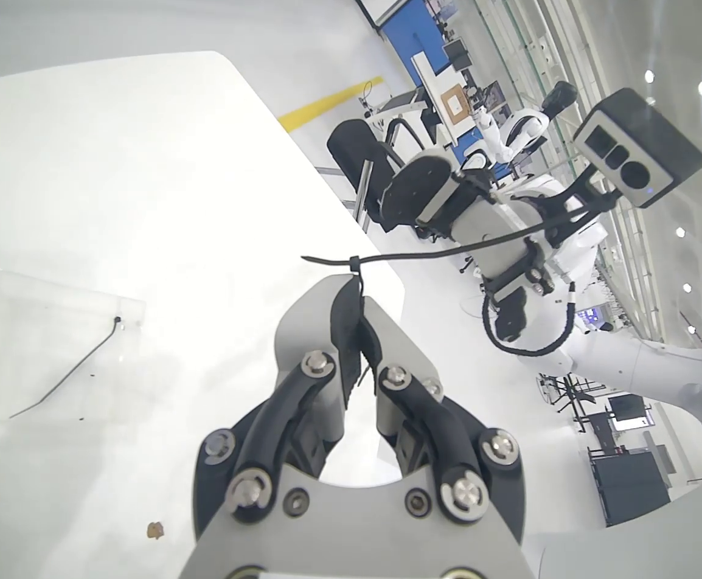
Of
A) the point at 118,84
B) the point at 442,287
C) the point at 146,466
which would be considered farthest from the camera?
the point at 442,287

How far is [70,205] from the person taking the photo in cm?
24.5

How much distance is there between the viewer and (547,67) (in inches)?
169.08

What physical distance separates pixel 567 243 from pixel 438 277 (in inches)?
112.84

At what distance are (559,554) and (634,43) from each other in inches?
231.23

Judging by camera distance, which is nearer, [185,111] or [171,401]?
[171,401]

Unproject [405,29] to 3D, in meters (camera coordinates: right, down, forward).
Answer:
(0.797, -3.877, 4.233)

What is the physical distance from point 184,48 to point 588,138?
1.94 meters

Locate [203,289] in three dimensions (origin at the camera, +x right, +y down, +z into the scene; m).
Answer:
(-0.160, 0.000, 0.316)

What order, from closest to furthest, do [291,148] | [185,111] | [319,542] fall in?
[319,542] → [185,111] → [291,148]

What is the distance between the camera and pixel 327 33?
9.946 ft

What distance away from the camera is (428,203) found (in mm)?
226

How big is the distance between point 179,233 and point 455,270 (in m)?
3.51

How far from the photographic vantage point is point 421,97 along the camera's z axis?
204.3cm

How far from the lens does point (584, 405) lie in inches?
175.80

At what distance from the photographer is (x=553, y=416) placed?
3865 millimetres

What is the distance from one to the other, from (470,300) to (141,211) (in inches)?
141.86

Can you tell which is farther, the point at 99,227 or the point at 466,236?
the point at 99,227

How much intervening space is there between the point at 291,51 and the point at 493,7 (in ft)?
12.96

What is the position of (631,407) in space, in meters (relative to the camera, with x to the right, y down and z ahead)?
(4.264, 1.794, 4.016)

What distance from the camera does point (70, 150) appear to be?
0.847 feet

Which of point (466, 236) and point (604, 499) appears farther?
point (604, 499)

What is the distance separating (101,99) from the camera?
0.977 feet
